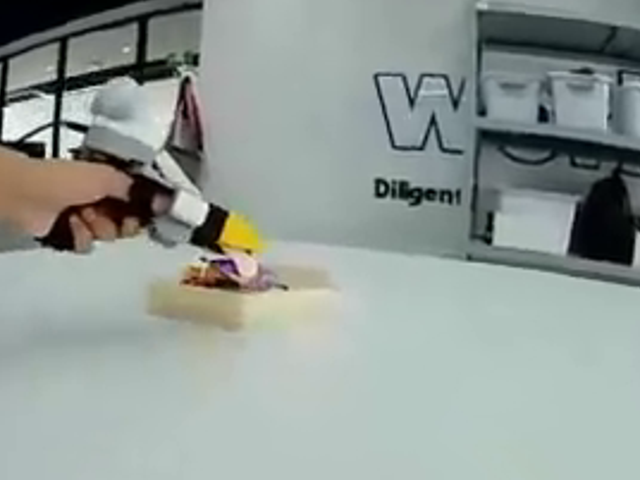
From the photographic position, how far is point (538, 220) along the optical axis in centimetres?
212.4

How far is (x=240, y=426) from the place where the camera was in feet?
0.839

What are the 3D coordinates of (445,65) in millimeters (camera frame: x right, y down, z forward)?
(712, -969, 2627)

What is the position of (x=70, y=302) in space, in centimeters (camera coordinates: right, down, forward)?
(-26.8, 6.4, 49.2)

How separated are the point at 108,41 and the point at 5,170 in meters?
4.189

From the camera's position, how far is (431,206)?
8.941 ft

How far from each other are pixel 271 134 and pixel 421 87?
901 millimetres

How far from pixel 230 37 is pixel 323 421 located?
9.713 feet

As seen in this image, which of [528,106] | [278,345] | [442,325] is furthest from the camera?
[528,106]

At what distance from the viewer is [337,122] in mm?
2822

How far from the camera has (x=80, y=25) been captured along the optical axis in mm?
3907

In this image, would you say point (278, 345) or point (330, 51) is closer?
point (278, 345)

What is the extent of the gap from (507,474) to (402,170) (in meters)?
2.612

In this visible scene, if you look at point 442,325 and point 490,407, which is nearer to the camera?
point 490,407

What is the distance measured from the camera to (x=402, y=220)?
278.4 centimetres

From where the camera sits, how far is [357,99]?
2.788 metres

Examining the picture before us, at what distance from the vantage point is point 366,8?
8.915 ft

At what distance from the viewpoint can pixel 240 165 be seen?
2.927 m

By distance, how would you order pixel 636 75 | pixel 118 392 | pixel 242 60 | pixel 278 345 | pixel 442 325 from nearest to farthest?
pixel 118 392 → pixel 278 345 → pixel 442 325 → pixel 636 75 → pixel 242 60

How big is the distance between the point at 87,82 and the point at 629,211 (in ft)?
13.494

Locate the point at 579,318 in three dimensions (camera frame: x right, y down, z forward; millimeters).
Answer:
(349, 95, 604)

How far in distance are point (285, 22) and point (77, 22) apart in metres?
2.395

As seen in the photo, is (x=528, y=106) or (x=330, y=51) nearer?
(x=528, y=106)
